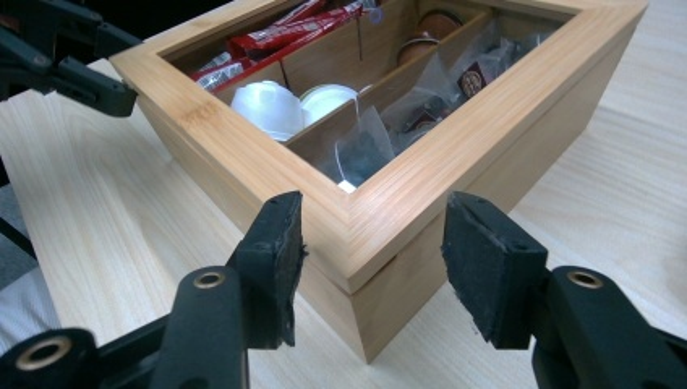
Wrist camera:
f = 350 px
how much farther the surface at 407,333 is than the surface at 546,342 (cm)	11.0
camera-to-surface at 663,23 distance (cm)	33.7
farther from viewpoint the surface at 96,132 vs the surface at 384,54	surface at 96,132
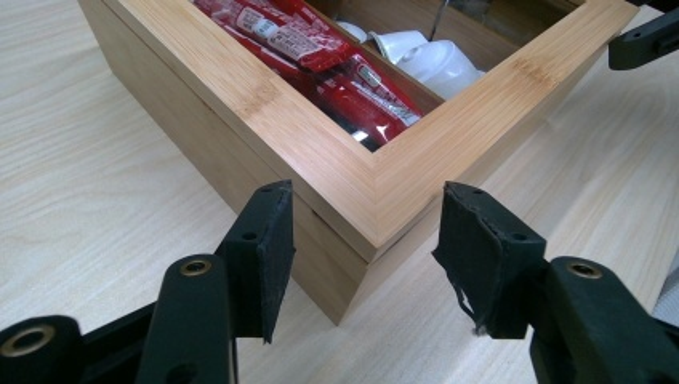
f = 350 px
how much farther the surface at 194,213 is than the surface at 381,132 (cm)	5.2
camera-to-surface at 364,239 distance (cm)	9.5
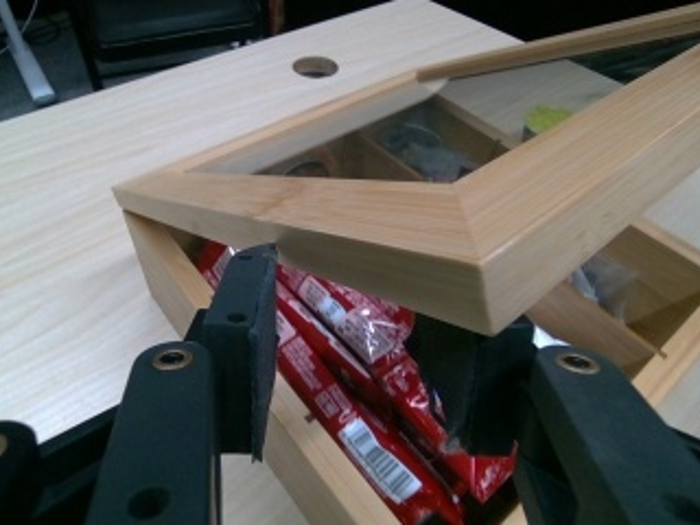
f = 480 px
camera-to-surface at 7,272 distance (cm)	29.4
